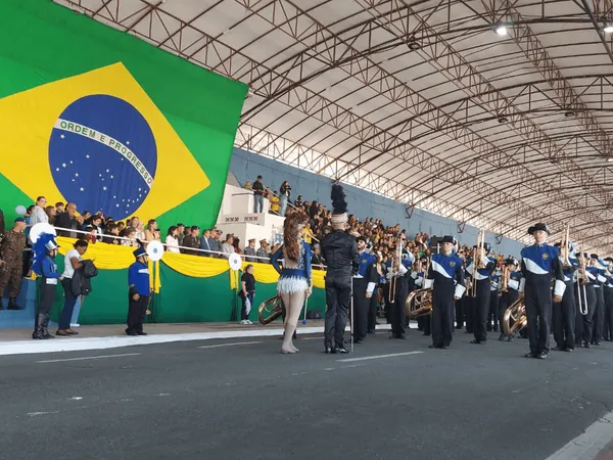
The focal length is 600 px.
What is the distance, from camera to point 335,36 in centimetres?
2519

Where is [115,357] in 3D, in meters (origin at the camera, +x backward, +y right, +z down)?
(-7.89, -2.45, 1.64)

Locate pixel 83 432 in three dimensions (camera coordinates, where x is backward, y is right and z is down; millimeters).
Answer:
(-3637, -1318, 1200)

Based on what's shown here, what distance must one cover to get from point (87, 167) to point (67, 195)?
891mm

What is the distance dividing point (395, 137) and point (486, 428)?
32.3 meters

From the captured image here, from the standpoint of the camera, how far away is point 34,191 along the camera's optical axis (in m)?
14.7

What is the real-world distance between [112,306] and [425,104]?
25.1m

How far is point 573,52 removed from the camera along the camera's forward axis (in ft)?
88.5

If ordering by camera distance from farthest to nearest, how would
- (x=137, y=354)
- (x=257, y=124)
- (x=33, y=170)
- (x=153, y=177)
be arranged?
(x=257, y=124) > (x=153, y=177) > (x=33, y=170) > (x=137, y=354)

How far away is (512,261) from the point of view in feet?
53.4

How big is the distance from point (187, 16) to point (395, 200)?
922 inches

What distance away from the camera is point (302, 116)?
107ft

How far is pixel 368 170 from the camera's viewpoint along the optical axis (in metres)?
40.7

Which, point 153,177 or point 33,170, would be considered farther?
point 153,177

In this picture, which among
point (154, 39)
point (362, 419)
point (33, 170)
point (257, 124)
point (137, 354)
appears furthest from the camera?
point (257, 124)

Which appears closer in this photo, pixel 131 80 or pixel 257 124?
pixel 131 80

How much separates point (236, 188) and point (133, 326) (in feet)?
52.1

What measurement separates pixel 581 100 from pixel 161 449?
114 ft

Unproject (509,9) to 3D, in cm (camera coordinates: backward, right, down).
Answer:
(-2232, 761, -827)

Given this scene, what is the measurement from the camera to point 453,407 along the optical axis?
4.82 metres

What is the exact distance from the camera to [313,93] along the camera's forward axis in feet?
103

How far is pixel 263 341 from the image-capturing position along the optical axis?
10987 mm

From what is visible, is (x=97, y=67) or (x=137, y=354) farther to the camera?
(x=97, y=67)
